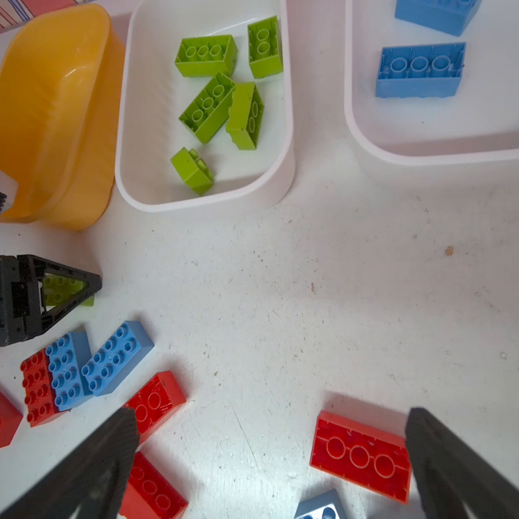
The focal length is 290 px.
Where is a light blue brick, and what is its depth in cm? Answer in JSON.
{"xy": [126, 347], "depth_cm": 27.1}
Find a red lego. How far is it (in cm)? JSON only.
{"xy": [357, 453], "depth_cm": 20.0}
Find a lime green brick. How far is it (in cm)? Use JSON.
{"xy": [248, 107], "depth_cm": 27.1}
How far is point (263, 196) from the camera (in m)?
0.237
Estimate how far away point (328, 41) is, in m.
0.302
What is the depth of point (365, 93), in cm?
27.0
